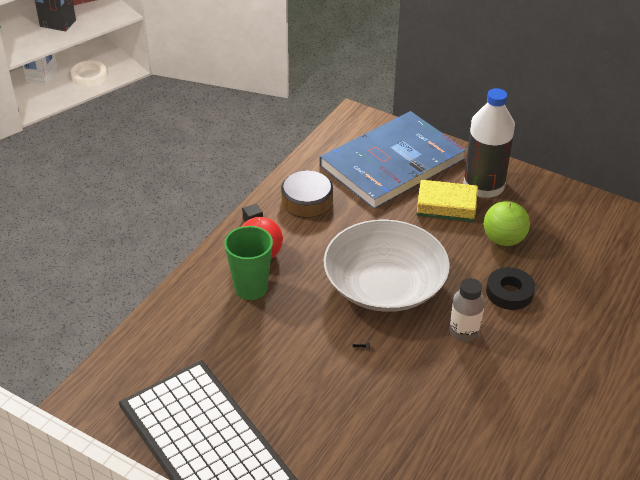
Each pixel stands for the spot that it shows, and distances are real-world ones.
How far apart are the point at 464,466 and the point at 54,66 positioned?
229.6cm

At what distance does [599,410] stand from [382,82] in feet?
6.442

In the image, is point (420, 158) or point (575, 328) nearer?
point (575, 328)

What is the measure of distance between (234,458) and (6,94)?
1.906 metres

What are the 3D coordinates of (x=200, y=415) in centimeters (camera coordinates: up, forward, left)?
(-23.3, 140.6, 15.9)

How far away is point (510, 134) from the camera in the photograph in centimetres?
167.9

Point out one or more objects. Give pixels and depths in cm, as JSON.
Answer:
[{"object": "bottle", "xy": [490, 146], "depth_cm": 168.2}, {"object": "sponge", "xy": [447, 200], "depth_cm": 170.7}]

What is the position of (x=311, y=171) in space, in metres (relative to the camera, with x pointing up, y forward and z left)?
(0.113, 1.747, 0.014)

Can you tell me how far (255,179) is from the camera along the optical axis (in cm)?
291.5

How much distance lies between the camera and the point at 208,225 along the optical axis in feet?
9.113

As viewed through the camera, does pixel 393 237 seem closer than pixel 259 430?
No

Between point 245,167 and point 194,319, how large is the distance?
1.435 metres

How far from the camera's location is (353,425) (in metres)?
1.416

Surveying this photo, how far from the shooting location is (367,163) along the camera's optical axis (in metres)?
1.785

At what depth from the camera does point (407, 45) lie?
209.8 cm

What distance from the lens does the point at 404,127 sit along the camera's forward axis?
1859mm

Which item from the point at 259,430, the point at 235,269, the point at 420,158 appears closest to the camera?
the point at 259,430

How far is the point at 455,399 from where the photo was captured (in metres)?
1.449
